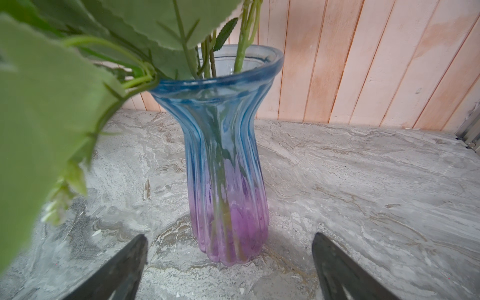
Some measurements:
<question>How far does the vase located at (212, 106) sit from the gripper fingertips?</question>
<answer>7.4 cm from the fingertips.</answer>
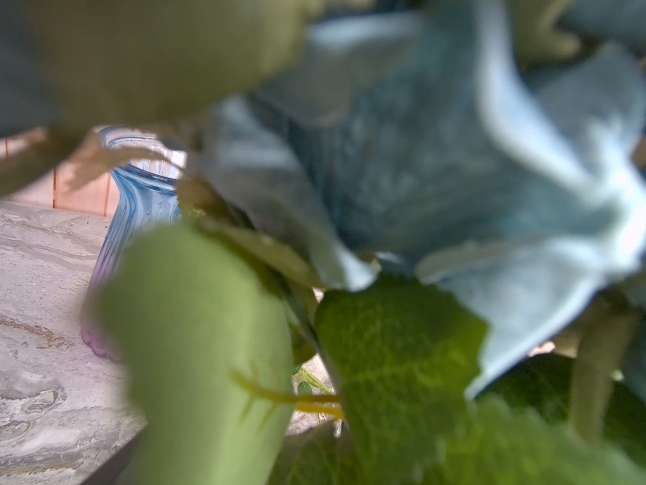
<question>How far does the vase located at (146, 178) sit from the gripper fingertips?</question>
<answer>21.5 cm from the fingertips.</answer>
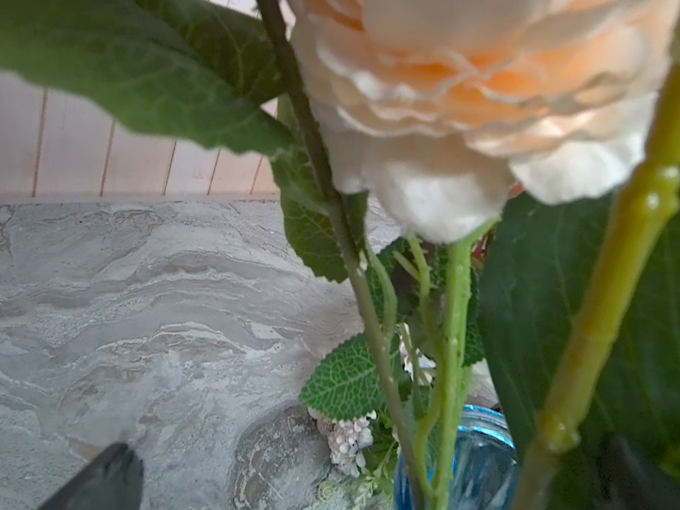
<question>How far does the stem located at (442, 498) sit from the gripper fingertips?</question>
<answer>7.4 cm from the fingertips.</answer>
